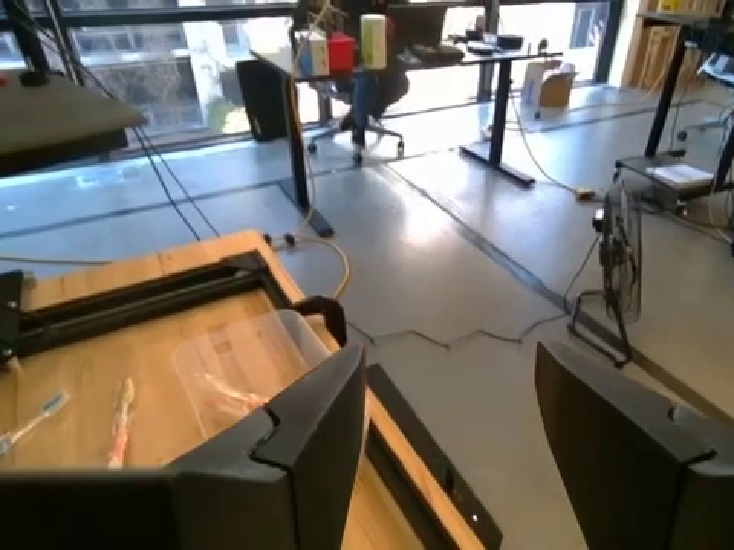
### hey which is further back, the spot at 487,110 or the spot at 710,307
the spot at 487,110

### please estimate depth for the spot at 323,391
0.08 m

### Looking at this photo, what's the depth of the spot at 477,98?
4.66 m

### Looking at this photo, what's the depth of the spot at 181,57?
3.51 m

